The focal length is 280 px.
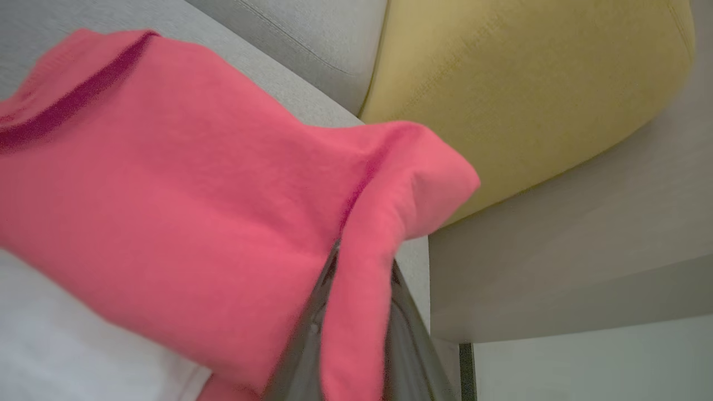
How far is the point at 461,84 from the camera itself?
356mm

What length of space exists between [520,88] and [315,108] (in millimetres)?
260

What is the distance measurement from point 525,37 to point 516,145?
0.145 metres

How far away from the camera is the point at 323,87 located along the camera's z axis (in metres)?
0.429

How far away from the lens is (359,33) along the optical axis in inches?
20.36

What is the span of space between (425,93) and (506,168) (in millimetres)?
182

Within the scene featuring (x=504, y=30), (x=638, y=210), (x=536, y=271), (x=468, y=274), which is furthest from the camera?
(x=468, y=274)

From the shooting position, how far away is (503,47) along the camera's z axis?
0.316 metres

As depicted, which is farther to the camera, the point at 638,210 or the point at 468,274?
the point at 468,274

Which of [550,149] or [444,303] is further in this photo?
[444,303]

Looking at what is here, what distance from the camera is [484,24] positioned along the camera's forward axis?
1.043 feet

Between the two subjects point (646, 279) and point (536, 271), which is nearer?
point (646, 279)

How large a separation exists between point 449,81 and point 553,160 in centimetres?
21.1

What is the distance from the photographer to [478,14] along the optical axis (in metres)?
0.326

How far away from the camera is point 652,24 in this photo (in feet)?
0.950

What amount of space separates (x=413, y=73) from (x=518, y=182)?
9.93 inches

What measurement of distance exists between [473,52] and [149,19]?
0.343 m

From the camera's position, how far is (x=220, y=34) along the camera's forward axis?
0.942ft

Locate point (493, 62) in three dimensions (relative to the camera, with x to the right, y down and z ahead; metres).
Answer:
(0.165, -0.195, 0.328)

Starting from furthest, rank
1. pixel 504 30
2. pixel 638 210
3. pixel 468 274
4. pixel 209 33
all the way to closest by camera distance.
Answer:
1. pixel 468 274
2. pixel 638 210
3. pixel 504 30
4. pixel 209 33

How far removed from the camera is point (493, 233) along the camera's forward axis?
1.765 feet

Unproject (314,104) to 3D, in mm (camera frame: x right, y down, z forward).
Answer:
(-55, -151, 351)

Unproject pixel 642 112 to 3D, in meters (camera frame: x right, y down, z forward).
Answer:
(0.385, -0.149, 0.350)
